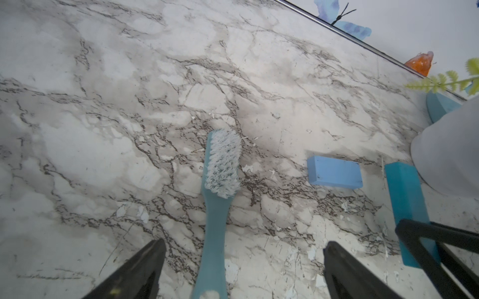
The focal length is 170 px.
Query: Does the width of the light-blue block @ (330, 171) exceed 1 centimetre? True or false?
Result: True.
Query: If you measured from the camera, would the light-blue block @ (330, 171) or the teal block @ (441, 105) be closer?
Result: Going with the light-blue block.
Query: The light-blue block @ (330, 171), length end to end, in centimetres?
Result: Roughly 6.3 centimetres.
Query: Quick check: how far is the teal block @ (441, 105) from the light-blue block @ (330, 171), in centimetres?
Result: 27.1 centimetres or so.
